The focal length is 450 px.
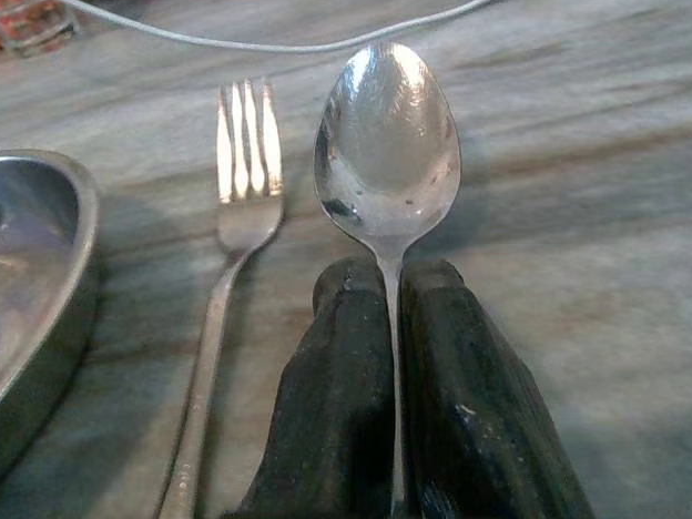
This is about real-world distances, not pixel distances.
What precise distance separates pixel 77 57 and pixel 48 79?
0.092 feet

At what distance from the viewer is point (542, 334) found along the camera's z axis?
95mm

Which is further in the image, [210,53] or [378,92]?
[210,53]

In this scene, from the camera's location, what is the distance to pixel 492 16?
0.200 metres

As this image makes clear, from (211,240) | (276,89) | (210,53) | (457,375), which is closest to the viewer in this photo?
(457,375)

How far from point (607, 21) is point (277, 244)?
15.8 cm

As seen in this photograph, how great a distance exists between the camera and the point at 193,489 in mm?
88

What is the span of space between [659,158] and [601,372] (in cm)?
6.9

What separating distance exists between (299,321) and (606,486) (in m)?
0.069

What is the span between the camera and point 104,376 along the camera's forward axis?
4.39 inches

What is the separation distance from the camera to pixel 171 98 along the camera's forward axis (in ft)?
0.710

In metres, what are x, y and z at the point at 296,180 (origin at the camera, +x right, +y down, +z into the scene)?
(-0.016, -0.026, 0.147)

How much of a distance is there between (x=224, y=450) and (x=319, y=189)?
0.228ft

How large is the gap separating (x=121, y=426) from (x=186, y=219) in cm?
6.8

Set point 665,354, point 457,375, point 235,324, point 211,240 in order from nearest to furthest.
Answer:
point 457,375 < point 665,354 < point 235,324 < point 211,240

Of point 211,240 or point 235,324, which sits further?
point 211,240

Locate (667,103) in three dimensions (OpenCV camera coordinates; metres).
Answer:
(0.097, -0.047, 0.134)

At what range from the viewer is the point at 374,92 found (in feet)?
0.405

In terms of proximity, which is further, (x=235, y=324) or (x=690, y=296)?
(x=235, y=324)

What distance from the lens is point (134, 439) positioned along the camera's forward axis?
0.099m

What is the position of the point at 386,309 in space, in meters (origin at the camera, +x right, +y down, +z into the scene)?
(0.008, 0.009, 0.084)

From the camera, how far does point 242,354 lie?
0.352 feet

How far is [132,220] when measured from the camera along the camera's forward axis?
0.153 meters
